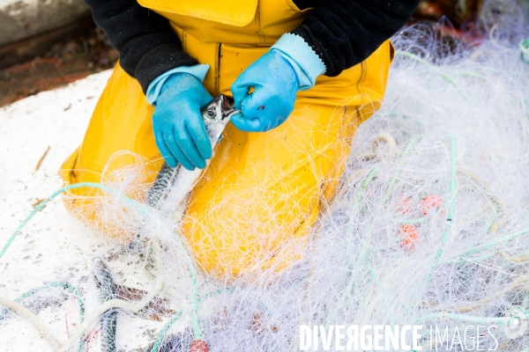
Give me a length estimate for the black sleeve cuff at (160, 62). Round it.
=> 0.1 m
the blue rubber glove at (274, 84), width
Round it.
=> 0.1 m
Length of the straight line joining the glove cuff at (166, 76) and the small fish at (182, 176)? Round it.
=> 0.2 m
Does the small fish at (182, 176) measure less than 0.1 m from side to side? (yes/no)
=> Yes
